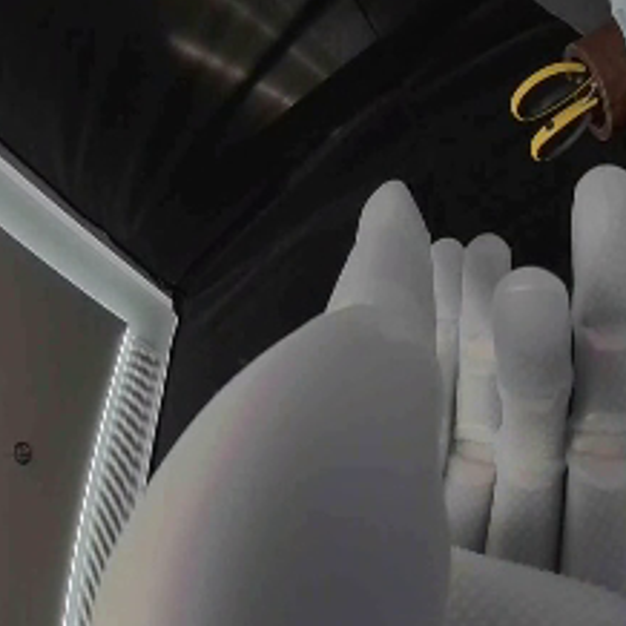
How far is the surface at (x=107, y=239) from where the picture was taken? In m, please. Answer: 1.55 m
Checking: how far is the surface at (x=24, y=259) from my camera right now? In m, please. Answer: 1.21 m
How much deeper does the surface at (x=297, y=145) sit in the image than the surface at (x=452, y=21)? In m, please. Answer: 0.31 m
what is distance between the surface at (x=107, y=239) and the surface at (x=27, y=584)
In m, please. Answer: 1.11 m
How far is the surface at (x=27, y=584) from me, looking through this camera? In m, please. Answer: 0.93 m
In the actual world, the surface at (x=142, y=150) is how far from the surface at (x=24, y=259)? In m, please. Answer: 0.54 m
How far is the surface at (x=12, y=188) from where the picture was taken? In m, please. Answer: 1.22 m
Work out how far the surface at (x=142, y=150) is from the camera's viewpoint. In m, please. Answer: 1.31 m
